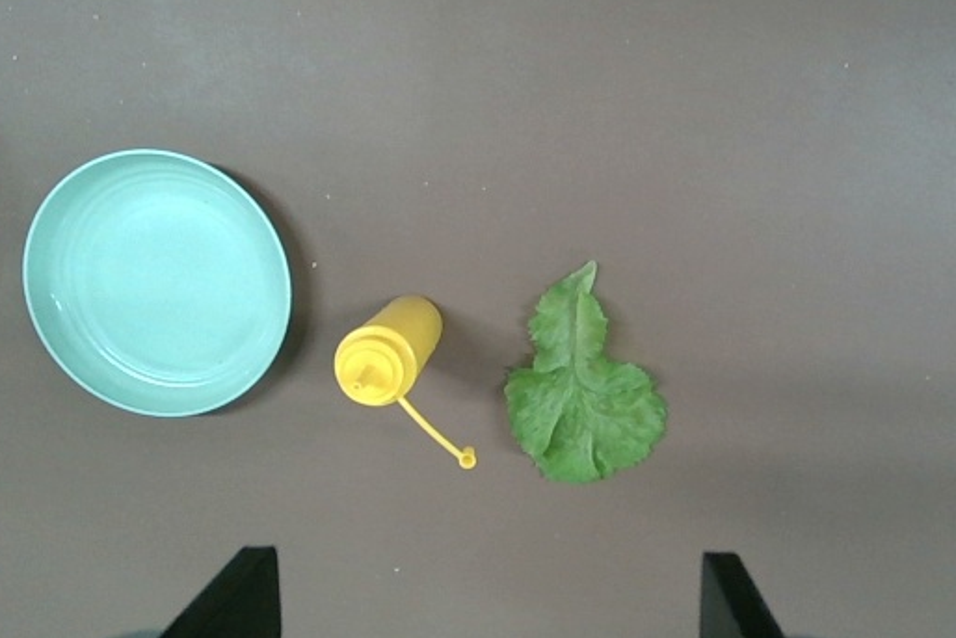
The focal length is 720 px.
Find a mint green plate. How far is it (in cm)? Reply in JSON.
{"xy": [157, 279], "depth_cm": 54.5}
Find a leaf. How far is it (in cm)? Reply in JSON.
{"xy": [586, 413], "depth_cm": 55.1}
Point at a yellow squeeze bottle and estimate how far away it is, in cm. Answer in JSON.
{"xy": [380, 359], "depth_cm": 40.4}
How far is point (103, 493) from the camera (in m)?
0.58
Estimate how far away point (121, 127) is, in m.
0.53
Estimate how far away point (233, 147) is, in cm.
53.3
